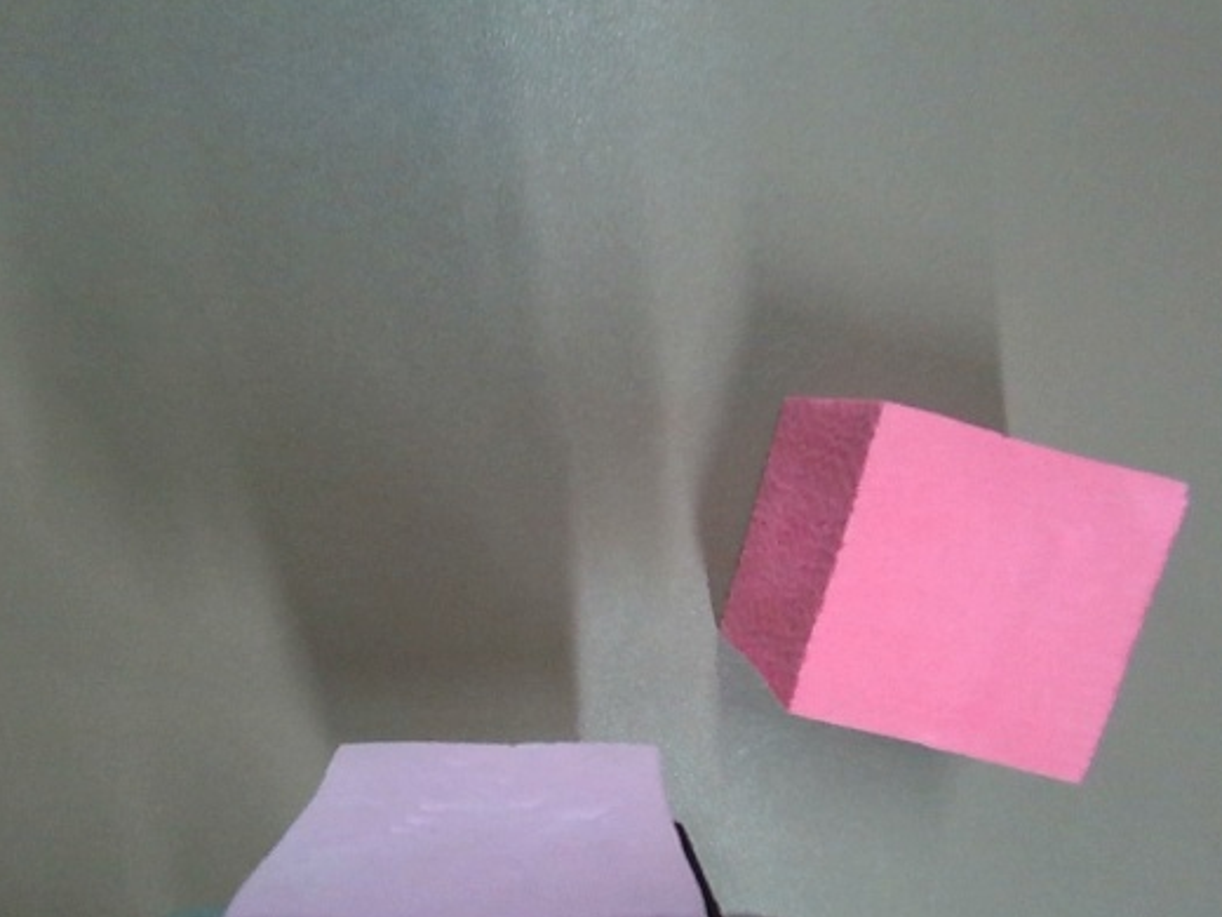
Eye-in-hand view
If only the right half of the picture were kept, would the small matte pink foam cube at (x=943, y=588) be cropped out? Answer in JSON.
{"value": "no"}
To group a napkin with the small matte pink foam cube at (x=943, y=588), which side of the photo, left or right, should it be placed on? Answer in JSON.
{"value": "right"}
